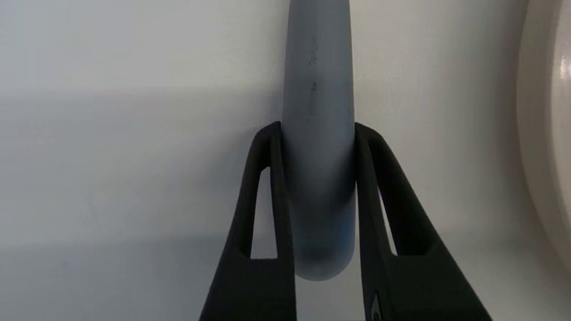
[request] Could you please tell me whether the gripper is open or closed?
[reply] Closed around an object
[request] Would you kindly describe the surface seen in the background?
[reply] A plain, pale whitish surface
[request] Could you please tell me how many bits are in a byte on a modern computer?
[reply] Eight bits
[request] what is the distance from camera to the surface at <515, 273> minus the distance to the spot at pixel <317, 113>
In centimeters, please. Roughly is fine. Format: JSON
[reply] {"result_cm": 4}
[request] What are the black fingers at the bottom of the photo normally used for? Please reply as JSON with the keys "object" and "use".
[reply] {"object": "black gripper fingers", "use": "grasping and holding objects"}
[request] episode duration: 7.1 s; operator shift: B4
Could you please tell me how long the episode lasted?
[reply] The episode lasted 7.1 seconds.
